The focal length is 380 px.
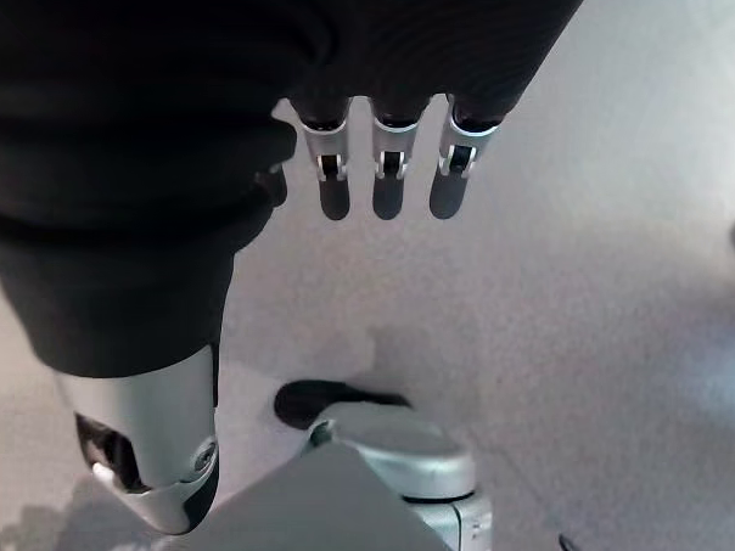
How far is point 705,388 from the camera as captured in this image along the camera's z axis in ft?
1.909

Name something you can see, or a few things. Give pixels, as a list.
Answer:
- dark ribbed cover (122, 170)

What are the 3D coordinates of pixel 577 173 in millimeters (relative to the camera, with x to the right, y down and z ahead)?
(350, -170, 677)

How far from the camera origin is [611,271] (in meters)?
0.628

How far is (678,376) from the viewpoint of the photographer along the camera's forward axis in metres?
0.586

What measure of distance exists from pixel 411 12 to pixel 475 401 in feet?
1.876

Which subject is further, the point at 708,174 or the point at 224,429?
the point at 708,174

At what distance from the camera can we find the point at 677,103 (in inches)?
28.55

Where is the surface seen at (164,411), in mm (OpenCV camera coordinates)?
(-47, 32, 86)

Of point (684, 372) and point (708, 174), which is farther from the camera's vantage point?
point (708, 174)

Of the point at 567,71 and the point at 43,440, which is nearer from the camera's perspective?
the point at 43,440

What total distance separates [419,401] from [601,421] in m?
0.262

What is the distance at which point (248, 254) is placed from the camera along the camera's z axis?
0.620 metres

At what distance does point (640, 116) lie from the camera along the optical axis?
0.715 meters

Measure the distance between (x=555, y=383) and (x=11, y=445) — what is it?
0.799m

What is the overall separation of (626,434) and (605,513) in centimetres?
11.3

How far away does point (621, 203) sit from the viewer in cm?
66.3

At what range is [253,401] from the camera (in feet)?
1.829
